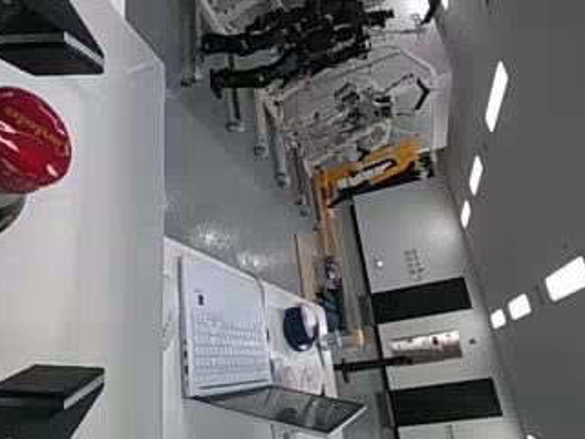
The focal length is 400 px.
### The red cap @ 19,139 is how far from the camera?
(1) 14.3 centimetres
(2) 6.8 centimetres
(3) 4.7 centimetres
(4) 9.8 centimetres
(1) 14.3 centimetres

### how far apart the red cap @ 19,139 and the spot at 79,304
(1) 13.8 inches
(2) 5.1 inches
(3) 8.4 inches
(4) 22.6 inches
(3) 8.4 inches

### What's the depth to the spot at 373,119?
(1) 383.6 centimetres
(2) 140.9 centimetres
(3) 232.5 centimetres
(1) 383.6 centimetres

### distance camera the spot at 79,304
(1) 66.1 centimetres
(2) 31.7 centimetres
(2) 31.7 centimetres

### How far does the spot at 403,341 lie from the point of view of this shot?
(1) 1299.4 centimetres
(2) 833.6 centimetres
(2) 833.6 centimetres

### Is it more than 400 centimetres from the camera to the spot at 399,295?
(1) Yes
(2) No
(1) Yes

